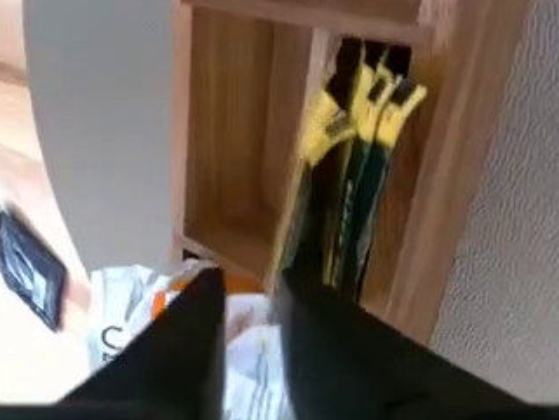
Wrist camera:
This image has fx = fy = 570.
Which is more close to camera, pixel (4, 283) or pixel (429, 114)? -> Pixel (429, 114).
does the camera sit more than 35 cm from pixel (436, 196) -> No.
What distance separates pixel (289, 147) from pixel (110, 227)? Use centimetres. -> 13.9 cm.
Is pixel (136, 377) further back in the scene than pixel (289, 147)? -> No.
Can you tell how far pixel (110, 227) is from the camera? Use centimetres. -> 29.5 cm.
